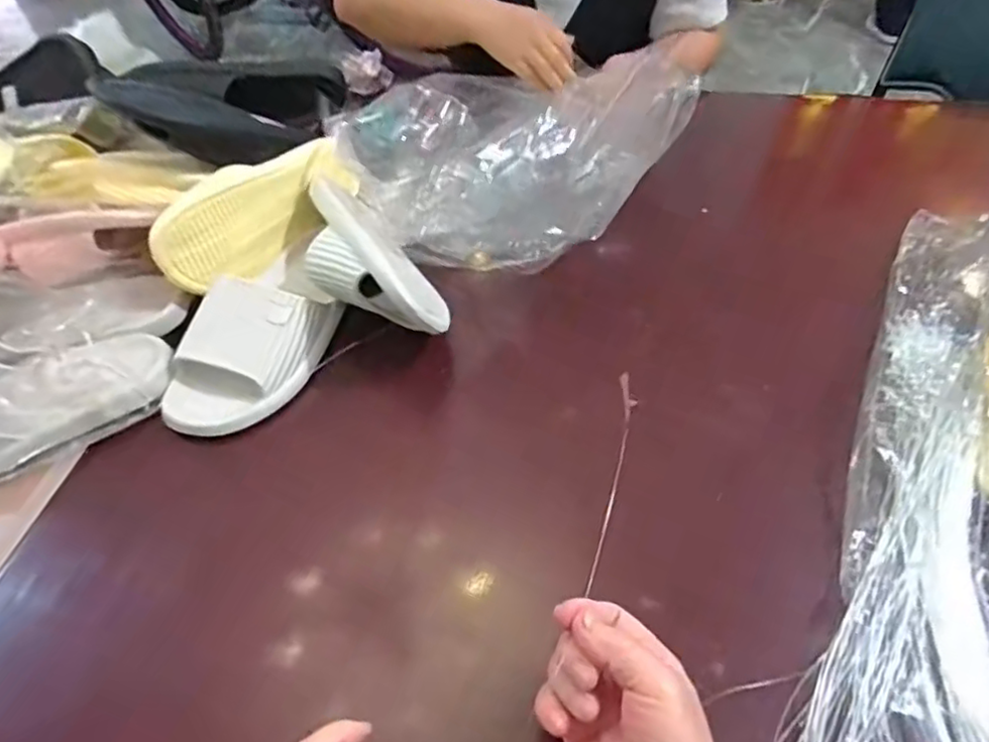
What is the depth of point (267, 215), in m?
0.648
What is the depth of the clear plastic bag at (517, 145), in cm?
74.1
